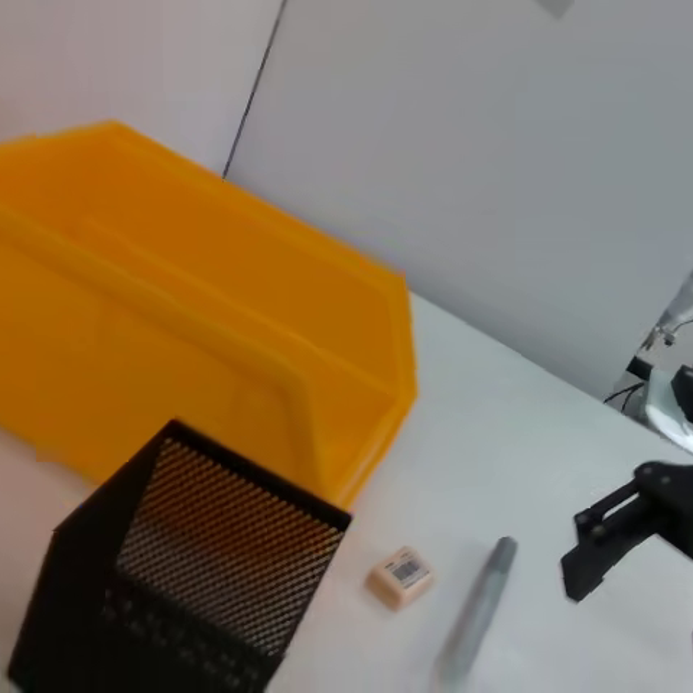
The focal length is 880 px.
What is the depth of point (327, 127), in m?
0.764
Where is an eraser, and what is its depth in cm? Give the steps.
Pixel: (400, 578)
Edge pixels: (383, 560), (416, 596)
Apparent size = sqrt((416 - 383)^2 + (596 - 560)^2) = 49 px
Real size ≈ 2.4 cm
Depth = focal length * real size / apparent size = 880 * 2.4 / 49 = 43.1 cm
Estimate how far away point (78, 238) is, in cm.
49.4
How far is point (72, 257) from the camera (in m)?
0.355
